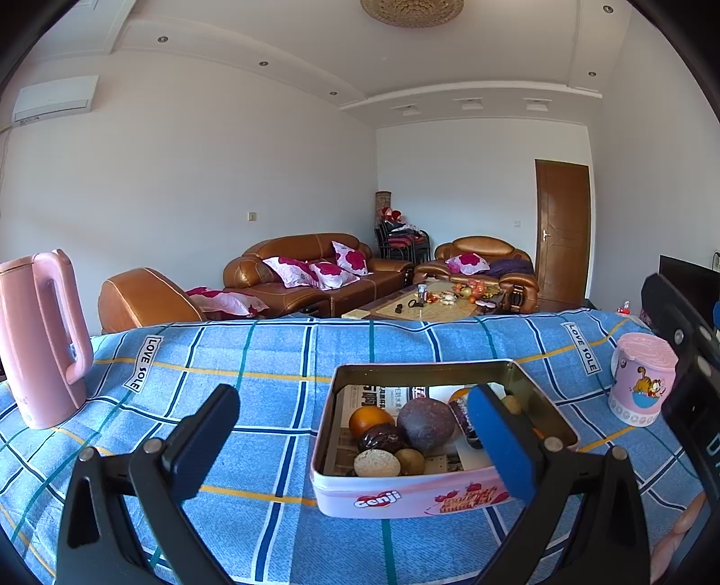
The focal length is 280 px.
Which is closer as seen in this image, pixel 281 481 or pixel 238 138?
pixel 281 481

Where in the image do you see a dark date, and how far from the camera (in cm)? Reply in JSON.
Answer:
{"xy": [383, 439], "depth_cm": 19.1}

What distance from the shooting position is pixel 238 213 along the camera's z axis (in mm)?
2436

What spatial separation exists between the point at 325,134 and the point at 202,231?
7.324 ft

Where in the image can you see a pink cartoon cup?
(641, 380)

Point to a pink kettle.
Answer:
(41,338)

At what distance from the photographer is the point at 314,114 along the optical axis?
2.98 meters

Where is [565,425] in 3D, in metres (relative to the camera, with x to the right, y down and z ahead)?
(0.172, 0.095, 0.156)

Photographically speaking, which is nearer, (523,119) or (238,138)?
(238,138)

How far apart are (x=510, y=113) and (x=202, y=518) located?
478.5cm

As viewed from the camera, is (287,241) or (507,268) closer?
(287,241)

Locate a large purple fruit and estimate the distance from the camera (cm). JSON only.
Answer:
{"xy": [425, 425], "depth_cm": 19.7}

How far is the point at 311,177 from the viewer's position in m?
3.16

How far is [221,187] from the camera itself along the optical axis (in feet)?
7.28

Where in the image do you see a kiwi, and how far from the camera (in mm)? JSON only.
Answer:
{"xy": [411, 461], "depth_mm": 181}

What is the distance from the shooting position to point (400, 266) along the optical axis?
3.45 meters

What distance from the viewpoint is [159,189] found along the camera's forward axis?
5.610 feet

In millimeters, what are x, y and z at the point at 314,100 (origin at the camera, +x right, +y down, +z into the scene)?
(-510, -2798, 2923)

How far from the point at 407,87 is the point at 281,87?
163.9 centimetres

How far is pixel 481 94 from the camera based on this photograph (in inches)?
98.24

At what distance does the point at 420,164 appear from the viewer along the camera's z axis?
3.97 meters

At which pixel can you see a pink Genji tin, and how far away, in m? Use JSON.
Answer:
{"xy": [405, 497], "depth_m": 0.142}

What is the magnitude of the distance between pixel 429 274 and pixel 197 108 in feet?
10.54
